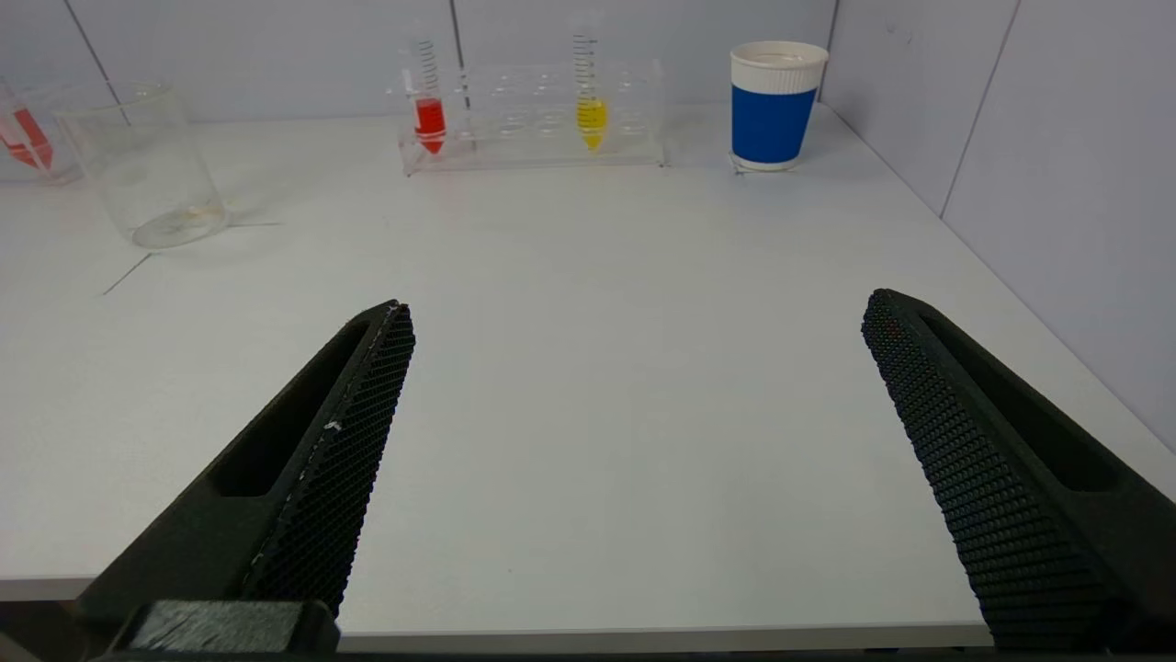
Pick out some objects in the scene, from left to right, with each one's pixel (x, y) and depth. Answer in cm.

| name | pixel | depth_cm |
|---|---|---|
| clear plastic cup | [131, 141] | 40.5 |
| tube with red liquid | [430, 124] | 53.1 |
| clear test tube rack | [515, 116] | 64.6 |
| tube with yellow liquid | [592, 115] | 51.9 |
| blue paper cup | [775, 85] | 46.8 |

